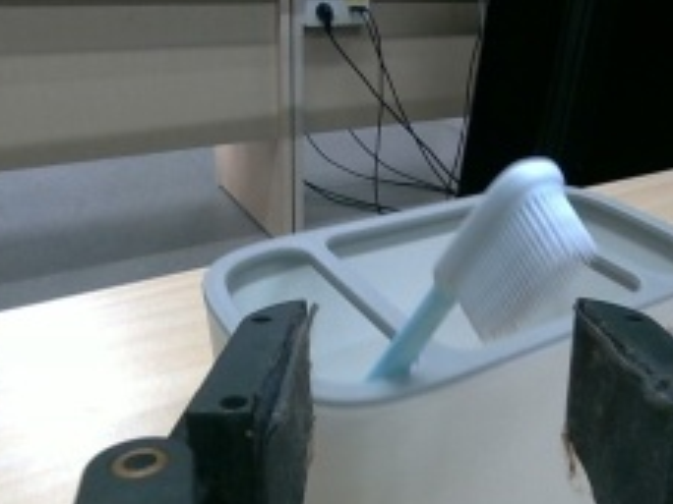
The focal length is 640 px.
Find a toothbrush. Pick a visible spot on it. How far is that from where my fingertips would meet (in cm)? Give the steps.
Where the fingertips would meet: pixel (447, 346), depth ≈ 11.4 cm
Toothbrush: pixel (520, 246), depth ≈ 9.2 cm
Ahead = object depth - fingertip depth = 9.2 - 11.4 = -2.2 cm
Right of the fingertips ≈ 0.9 cm
Down from the fingertips ≈ -1.6 cm
Straight-line distance = sqrt(ahead^2 + right^2 + down^2) = sqrt((-2.2)^2 + 0.9^2 + (-1.6)^2) = 2.9 cm
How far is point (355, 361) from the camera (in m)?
0.186
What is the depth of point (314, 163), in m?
2.148
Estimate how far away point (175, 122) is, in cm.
144.3
